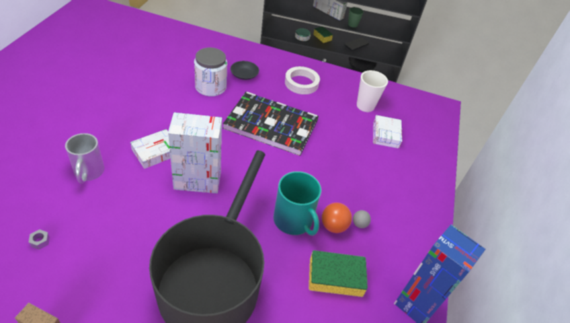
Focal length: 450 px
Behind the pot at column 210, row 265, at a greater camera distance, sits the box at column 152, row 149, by 6.4 inches.
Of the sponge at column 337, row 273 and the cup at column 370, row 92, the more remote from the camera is the cup.
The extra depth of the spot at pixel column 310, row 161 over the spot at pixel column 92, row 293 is 11.7 inches.
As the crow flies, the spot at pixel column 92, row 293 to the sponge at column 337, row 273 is 18.5 inches.
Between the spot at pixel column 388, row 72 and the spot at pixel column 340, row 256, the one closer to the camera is the spot at pixel column 340, row 256.
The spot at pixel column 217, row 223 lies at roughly 34.4 inches from the camera.
